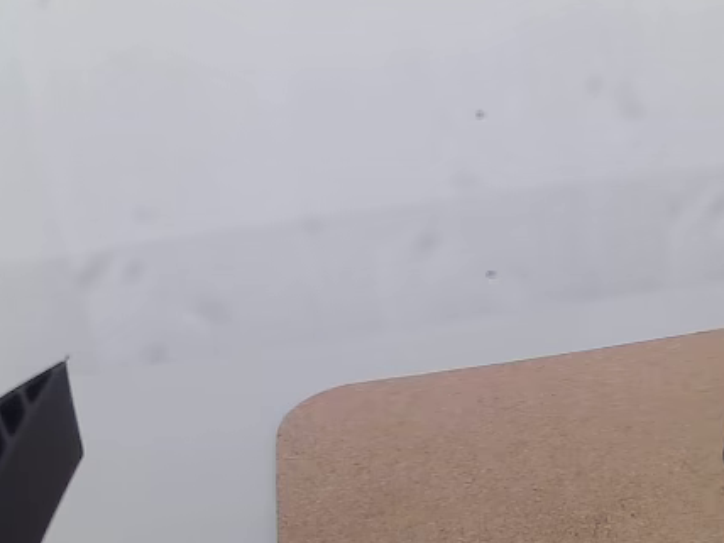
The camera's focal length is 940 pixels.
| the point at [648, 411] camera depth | 16.3in |
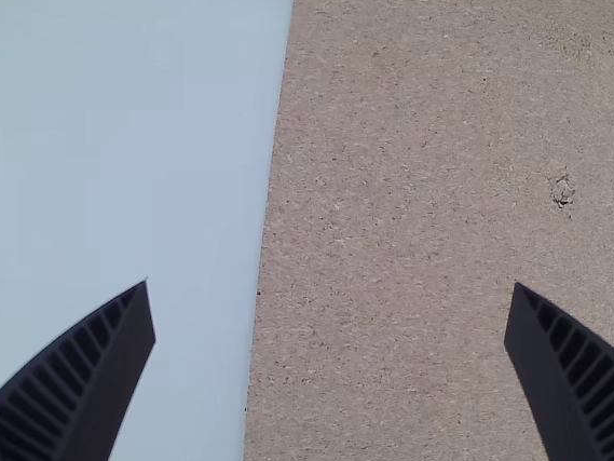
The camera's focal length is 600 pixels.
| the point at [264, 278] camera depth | 8.9in |
